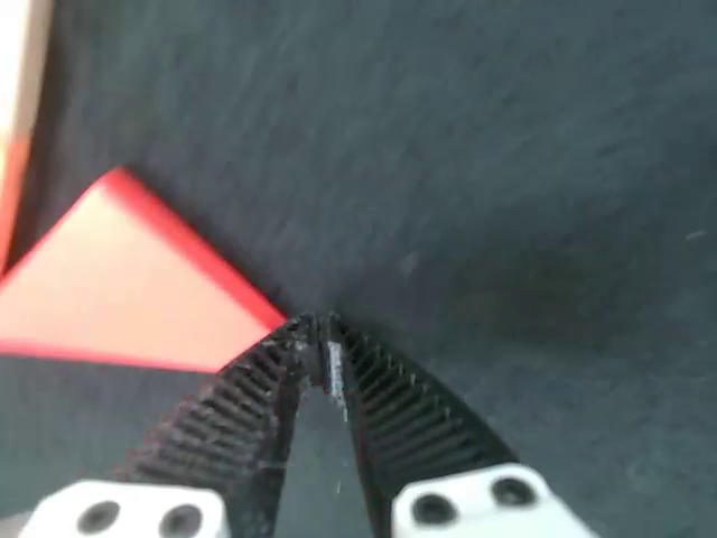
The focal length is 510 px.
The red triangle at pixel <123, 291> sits 12 cm from the camera.
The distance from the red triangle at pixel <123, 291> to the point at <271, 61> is 7 cm.
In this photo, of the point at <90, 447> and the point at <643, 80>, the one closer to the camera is the point at <643, 80>.
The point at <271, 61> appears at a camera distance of 9 cm.
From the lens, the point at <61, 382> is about 14 cm away.
